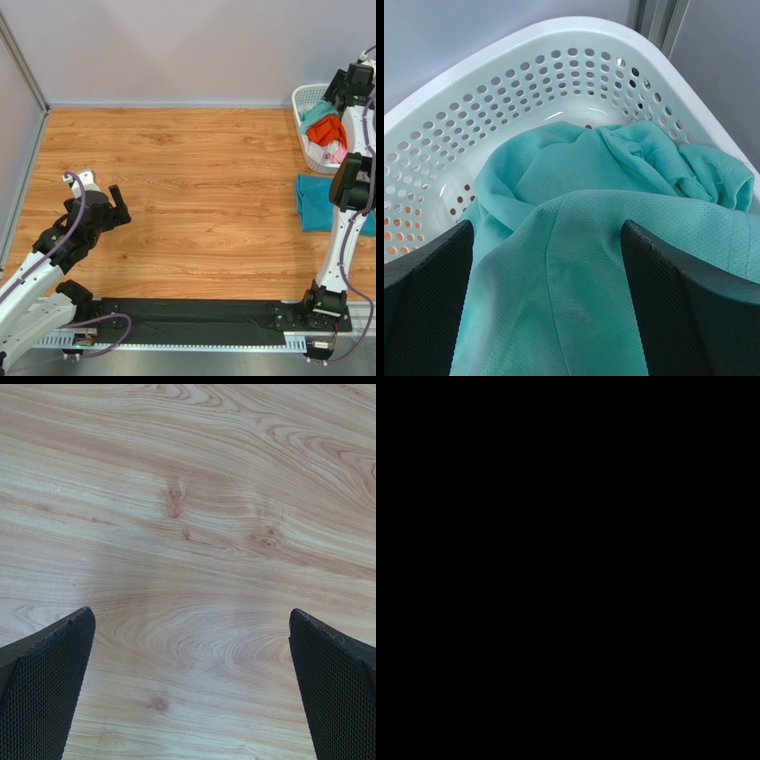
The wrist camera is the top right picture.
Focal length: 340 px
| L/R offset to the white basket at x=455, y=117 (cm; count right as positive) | -7.2 |
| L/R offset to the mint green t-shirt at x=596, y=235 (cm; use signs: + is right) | 2.3 |
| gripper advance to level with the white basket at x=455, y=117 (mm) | 124 |
